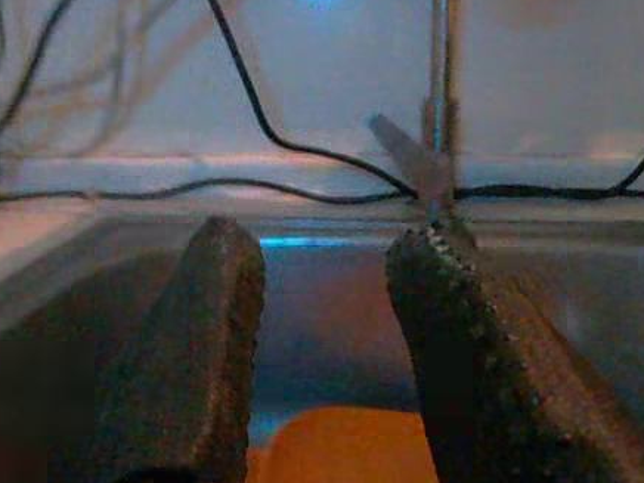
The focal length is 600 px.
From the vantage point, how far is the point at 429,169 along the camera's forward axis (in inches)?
16.31

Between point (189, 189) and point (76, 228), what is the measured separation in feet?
0.347

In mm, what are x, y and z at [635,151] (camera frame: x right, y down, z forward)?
(245, -71, 472)

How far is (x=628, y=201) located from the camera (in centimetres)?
46.5

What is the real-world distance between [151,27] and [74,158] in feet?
0.456

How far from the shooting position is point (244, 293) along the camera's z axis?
8.2 cm

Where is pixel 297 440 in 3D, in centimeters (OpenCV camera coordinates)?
(-1.5, 12.0, 36.1)

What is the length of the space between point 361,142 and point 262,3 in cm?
13.7

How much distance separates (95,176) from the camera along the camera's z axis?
0.511 metres

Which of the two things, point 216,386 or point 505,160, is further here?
point 505,160

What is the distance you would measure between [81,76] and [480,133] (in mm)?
340

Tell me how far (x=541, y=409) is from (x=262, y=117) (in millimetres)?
378

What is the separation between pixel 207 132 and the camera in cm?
50.1

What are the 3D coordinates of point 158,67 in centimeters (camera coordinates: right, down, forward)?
(-13.9, -14.8, 48.6)

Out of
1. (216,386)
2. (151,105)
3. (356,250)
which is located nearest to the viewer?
(216,386)

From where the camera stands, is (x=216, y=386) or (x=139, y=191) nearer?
(x=216, y=386)

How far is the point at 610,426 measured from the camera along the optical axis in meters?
0.062

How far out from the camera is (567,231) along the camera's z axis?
41.9 cm

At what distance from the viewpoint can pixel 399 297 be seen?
104 mm

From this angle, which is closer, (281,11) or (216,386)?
(216,386)

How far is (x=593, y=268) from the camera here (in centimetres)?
40.4

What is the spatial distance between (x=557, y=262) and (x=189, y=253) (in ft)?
1.197

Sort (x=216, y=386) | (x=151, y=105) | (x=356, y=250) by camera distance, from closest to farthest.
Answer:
1. (x=216, y=386)
2. (x=356, y=250)
3. (x=151, y=105)
